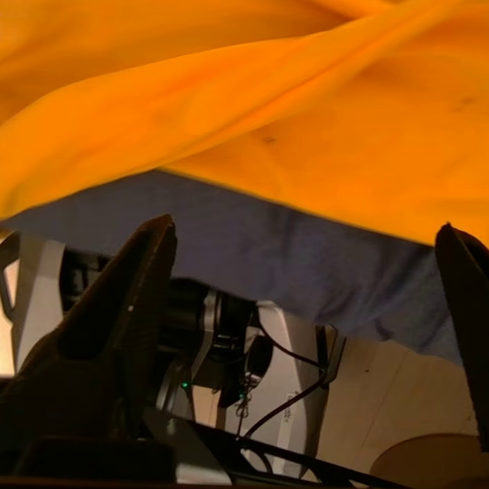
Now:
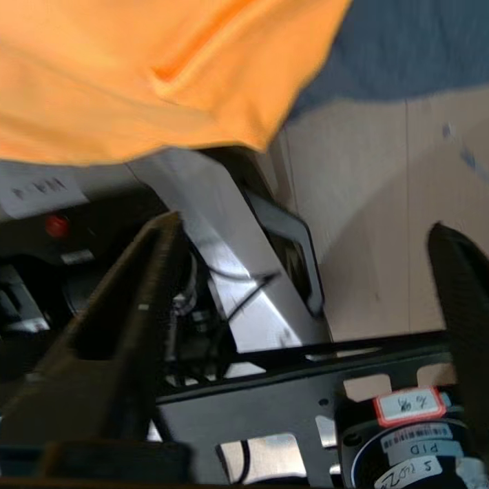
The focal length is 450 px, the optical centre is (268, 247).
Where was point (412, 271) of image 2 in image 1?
[411, 363]
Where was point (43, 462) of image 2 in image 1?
on the gripper
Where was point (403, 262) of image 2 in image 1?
[408, 353]
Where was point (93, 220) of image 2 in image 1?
hidden
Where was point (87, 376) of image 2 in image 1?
on the gripper
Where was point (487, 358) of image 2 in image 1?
on the gripper
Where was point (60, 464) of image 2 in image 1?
on the gripper
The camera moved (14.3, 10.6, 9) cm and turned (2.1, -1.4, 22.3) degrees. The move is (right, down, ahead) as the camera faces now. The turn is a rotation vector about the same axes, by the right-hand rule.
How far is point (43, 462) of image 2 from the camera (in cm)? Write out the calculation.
Same point in image 1: it moves with the camera, so can't triangulate
Depth by eye: about 5.9 cm
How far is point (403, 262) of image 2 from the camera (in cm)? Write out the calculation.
Same point in image 1: (408, 353)
Lens distortion: small
With the camera's turn undone = (408, 353) rotated by (-2.1, 1.4, -22.3) degrees = (454, 307)
Parallax in x = 454 - 403 = 51 px
Pixels from centre = 454 - 268 = 186 px
Depth = (focal length * move right - pixels from centre * move ahead) / parallax = (450 * 14.3 - 186 * 9) / 51 = (6435 - 1674) / 51 = 4761 / 51 = 93.4 cm
